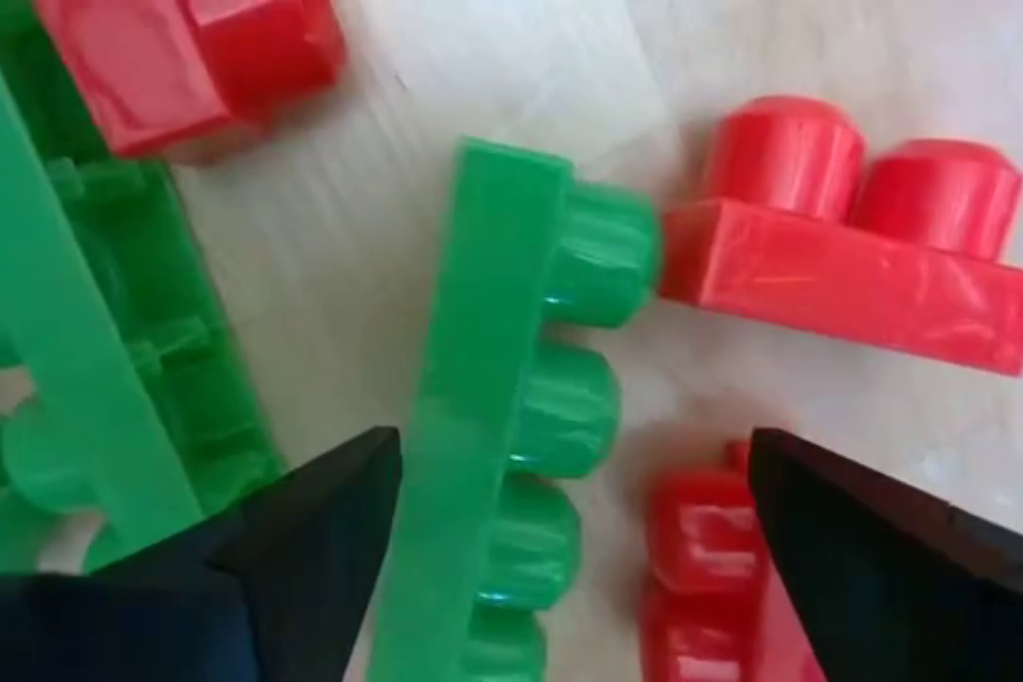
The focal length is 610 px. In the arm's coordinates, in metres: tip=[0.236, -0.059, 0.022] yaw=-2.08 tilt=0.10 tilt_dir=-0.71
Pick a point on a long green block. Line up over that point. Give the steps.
Long green block: at (514, 417)
Where the gripper would land: (573, 433)
Error right in the picture ~ -0.011 m
Error up in the picture ~ 0.006 m
Picture right, in the arm's axes = (cos(yaw), sin(yaw)) = (cos(-2.08), sin(-2.08)) = (-0.487, -0.873)
Picture up, in the arm's axes = (-sin(yaw), cos(yaw)) = (0.873, -0.487)
Move = error right * picture right + error up * picture up = -0.011 * (-0.487, -0.873) + 0.006 * (0.873, -0.487) = (0.011, 0.007) m
Goal = tip + move = (0.236, -0.059) + (0.011, 0.007) = (0.247, -0.052) m
Length of the move = sqrt(0.011**2 + 0.007**2) = 0.013 m
Lined up before the move (within 0.02 m)? 0.013 < 0.02, so yes
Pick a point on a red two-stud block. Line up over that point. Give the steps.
Red two-stud block: at (855, 247)
Where the gripper would land: (573, 433)
Error right in the picture ~ 0.048 m
Error up in the picture ~ 0.035 m
Picture right, in the arm's axes = (cos(yaw), sin(yaw)) = (cos(-2.08), sin(-2.08)) = (-0.487, -0.873)
Picture up, in the arm's axes = (-sin(yaw), cos(yaw)) = (0.873, -0.487)
Move = error right * picture right + error up * picture up = 0.048 * (-0.487, -0.873) + 0.035 * (0.873, -0.487) = (0.007, -0.059) m
Goal = tip + move = (0.236, -0.059) + (0.007, -0.059) = (0.243, -0.118) m
Length of the move = sqrt(0.007**2 + (-0.059)**2) = 0.059 m
Lined up before the move (within 0.02 m)? 0.059 >= 0.02, so no
